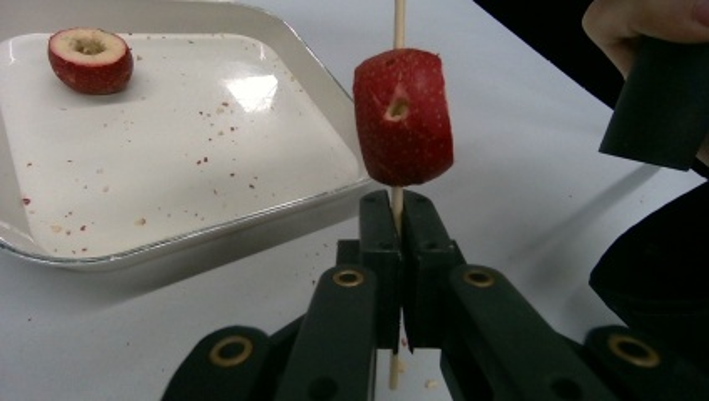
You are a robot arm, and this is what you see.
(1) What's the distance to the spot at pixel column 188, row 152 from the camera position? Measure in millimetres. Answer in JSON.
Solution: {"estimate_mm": 157}
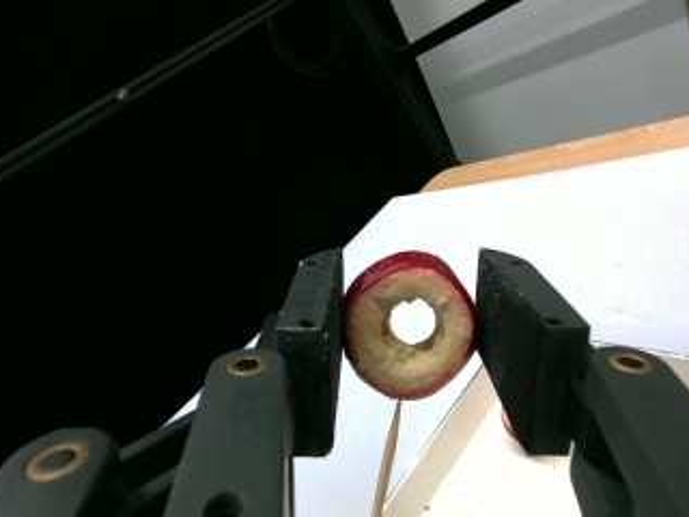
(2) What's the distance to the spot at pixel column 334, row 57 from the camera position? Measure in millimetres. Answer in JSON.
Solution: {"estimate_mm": 1508}
